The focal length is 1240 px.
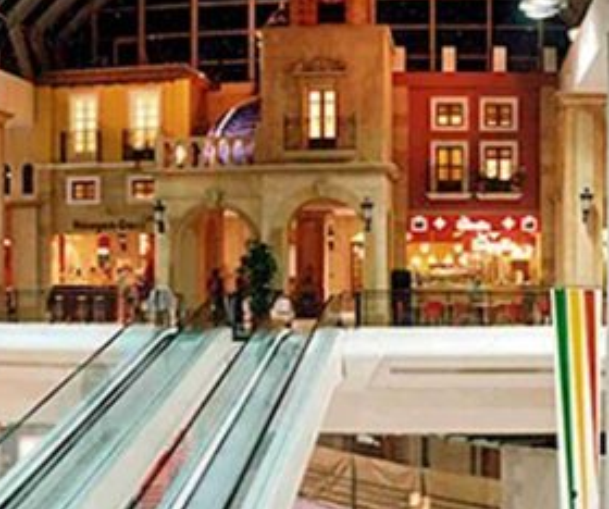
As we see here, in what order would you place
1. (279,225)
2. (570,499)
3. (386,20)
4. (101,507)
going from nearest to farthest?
(101,507)
(570,499)
(279,225)
(386,20)

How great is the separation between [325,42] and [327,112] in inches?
58.3

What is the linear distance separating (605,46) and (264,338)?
6183mm

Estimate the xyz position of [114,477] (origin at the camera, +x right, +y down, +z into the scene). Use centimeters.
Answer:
(-184, 216, 1195)

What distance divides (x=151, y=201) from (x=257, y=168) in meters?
4.18

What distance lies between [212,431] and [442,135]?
17642 mm

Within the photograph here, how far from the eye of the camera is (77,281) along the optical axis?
30.1 meters

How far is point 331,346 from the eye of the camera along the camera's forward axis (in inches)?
640

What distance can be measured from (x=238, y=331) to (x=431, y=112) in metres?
13.2

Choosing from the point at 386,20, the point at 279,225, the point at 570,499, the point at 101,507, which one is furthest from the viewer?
the point at 386,20

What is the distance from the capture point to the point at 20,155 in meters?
28.9

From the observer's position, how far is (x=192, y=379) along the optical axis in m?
14.4

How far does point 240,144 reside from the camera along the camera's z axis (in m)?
26.1

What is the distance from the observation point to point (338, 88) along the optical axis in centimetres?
2626

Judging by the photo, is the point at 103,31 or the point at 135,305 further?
the point at 103,31

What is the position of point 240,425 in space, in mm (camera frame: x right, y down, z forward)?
(-635, 1687, 12235)

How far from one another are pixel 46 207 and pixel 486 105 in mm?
10410

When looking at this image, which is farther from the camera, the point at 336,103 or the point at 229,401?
the point at 336,103

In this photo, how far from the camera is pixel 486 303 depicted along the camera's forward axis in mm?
18820

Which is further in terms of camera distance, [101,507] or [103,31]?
[103,31]

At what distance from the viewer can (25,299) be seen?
21.7 meters

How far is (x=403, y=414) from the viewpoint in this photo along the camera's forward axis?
18416 millimetres

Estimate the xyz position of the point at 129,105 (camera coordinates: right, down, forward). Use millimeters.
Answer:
(-4034, -3426, 28663)
